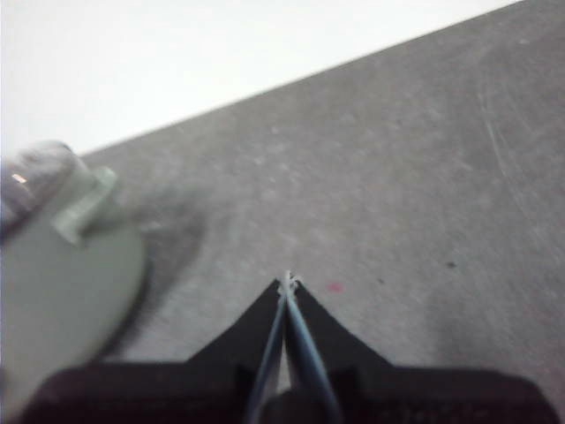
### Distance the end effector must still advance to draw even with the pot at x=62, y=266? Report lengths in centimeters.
Close to 15.5 centimeters.

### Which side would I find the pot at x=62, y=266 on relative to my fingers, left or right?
That's left.

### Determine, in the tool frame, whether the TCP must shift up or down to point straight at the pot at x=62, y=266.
Move down.

